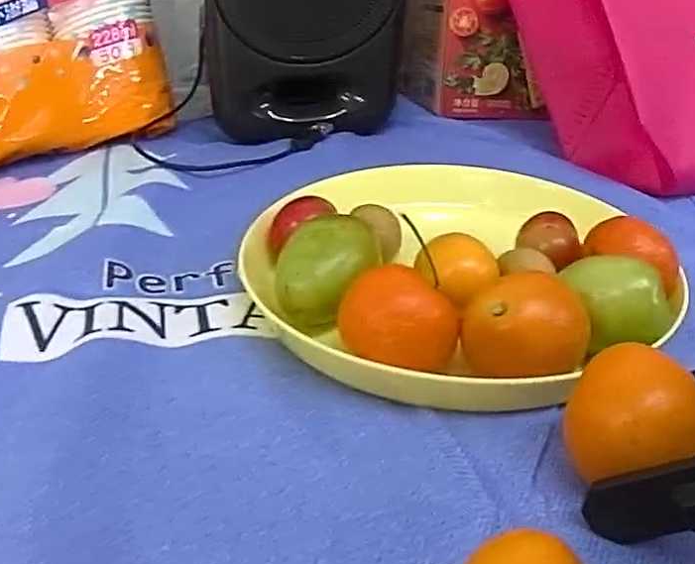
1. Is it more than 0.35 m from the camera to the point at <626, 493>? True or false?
False
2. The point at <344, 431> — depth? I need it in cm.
22.5 cm
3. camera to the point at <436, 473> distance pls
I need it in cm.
20.7 cm
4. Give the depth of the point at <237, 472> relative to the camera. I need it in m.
0.206 m
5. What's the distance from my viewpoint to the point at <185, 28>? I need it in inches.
21.6 in
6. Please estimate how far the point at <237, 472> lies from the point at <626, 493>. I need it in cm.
10.8 cm
